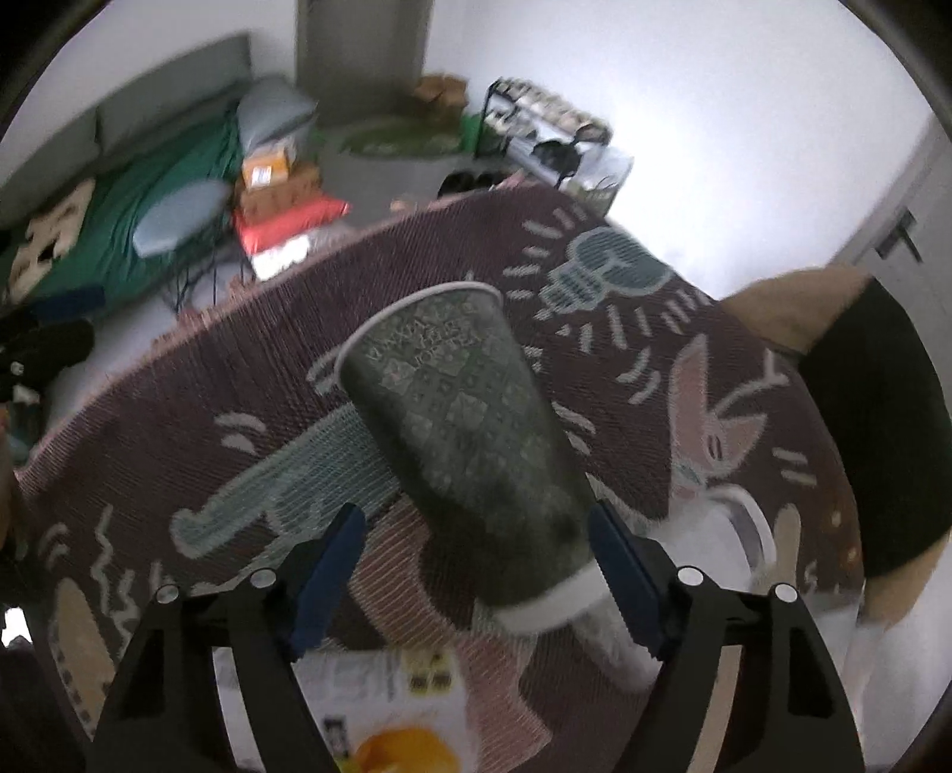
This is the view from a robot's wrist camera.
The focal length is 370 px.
What is the direct line distance between the cloth near (190, 476) and the dark paper cup near (438, 379), in mm? Return JSON. Answer: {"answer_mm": 162}
closer one? the cloth near (190, 476) / the dark paper cup
Return JSON. Answer: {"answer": "dark paper cup"}
Tell me the width of the dark paper cup in the real world. (in mm) Return JSON. Answer: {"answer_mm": 64}
